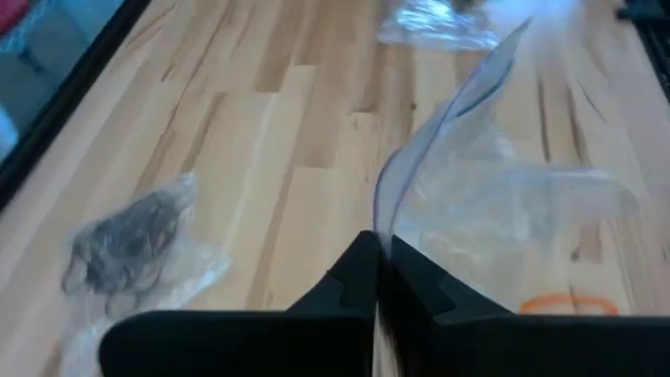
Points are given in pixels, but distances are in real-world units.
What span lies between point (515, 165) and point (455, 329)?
35.0cm

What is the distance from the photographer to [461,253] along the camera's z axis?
1.008 feet

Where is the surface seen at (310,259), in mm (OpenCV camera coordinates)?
(-26, 63, 318)

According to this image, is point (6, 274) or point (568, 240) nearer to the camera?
point (568, 240)

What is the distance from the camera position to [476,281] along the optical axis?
29.5 cm

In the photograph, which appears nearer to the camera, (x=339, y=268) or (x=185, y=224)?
(x=339, y=268)

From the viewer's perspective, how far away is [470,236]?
12.40 inches

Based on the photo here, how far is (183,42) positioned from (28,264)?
347 millimetres

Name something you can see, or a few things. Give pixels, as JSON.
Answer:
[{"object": "clear plastic bag", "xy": [503, 209]}]

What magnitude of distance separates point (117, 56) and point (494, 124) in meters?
0.53

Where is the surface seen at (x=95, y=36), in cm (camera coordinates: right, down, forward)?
(-36.6, -23.5, 50.7)

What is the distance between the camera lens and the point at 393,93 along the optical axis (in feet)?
1.36

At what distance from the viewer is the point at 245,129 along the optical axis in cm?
40.6

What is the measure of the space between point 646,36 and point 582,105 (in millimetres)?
161

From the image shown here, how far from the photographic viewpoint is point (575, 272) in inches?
11.51

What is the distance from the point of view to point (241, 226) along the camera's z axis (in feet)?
1.12

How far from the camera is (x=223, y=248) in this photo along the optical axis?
1.084 feet

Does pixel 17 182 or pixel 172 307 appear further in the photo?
pixel 17 182
